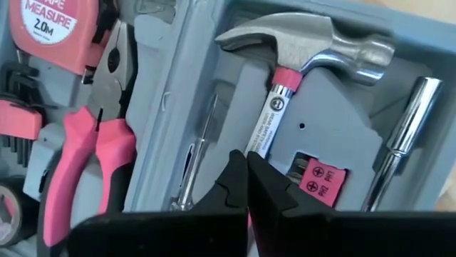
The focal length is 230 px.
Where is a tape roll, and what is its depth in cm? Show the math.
Pixel: (19, 208)
Edge pixels: (19, 177), (19, 240)
Size in pixels = 240 - 177 = 63 px
True size ~ 3.9 cm
Distance from the camera = focal length * true size / size in pixels = 230 * 3.9 / 63 = 14.2 cm
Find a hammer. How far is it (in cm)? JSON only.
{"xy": [312, 46], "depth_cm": 9.9}
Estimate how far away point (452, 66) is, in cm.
9.4
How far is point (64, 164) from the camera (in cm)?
12.5
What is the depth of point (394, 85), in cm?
10.2
